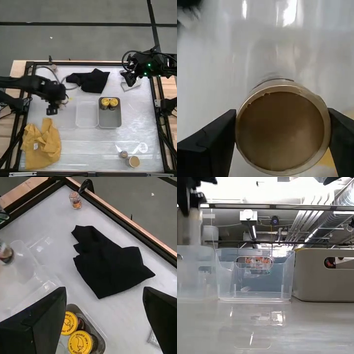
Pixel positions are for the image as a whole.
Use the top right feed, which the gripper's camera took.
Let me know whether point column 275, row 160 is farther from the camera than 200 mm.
no
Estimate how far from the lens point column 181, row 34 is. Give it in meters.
around 0.286 m
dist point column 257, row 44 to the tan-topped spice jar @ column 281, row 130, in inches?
around 8.5 in
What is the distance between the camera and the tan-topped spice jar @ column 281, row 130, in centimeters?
around 9.4 cm
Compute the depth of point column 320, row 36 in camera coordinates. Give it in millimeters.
around 274 mm
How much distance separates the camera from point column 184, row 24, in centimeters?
around 27.7 cm
